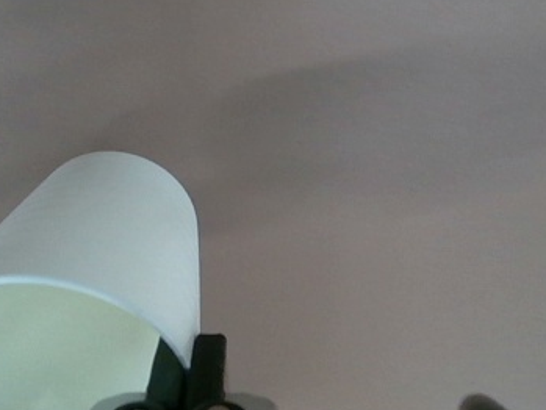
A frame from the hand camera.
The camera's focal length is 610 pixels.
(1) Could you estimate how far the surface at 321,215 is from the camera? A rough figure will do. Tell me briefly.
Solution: 0.29 m or so.
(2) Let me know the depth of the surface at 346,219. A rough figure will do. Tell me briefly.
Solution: Roughly 0.30 m from the viewpoint.
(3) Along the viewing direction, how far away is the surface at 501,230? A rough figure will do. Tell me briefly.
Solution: 0.30 m or so.
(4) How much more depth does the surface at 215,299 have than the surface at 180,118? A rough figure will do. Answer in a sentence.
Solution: The gap is 0.05 m.
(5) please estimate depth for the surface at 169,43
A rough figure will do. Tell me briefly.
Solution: Roughly 0.25 m from the viewpoint.
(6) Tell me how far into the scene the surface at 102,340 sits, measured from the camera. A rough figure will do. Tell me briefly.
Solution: About 0.20 m.
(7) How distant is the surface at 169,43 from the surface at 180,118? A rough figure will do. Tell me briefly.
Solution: Around 0.03 m.
